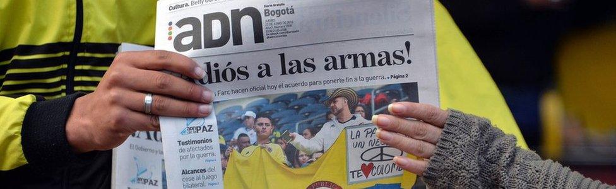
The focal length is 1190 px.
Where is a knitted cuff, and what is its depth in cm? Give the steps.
Pixel: (50, 134)
Edge pixels: (48, 101), (52, 169)
Apparent size = √((52 − 48)² + (169 − 101)²) = 68 px
True size ≈ 7.0 cm
Depth = focal length × true size ÷ apparent size = 1190 × 7.0 ÷ 68 = 122.5 cm
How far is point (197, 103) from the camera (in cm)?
119.7
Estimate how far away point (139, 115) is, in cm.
118.7
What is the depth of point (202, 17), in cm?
121.0
